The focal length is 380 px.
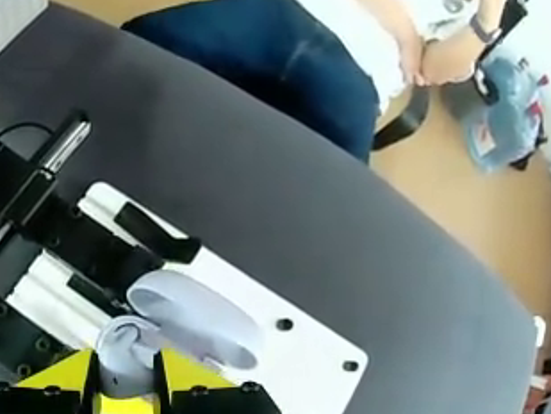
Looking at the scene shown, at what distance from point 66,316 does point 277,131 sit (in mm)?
269

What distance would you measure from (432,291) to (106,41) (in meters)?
0.455

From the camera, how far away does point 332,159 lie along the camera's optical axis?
0.406 m

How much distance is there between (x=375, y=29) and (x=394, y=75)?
0.132m

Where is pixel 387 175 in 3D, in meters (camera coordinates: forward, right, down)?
(1.508, 0.471, -0.125)

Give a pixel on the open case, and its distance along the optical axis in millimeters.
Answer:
(195,311), 107 millimeters

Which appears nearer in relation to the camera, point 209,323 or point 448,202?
point 209,323

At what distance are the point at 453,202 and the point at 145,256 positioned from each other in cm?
176.7

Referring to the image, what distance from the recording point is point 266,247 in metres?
0.339

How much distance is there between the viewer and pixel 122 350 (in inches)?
3.86

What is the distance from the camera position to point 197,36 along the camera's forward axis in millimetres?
687

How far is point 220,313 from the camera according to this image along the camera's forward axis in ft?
0.361

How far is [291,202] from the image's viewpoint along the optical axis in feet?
1.200

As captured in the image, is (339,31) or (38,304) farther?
(339,31)

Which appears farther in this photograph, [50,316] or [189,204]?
[189,204]

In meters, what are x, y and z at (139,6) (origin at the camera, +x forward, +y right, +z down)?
(1.364, -0.505, -0.860)

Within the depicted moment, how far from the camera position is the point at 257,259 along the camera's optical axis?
332mm

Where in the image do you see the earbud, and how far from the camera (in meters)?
(122, 339), 0.100 meters

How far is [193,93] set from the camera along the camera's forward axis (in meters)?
0.367
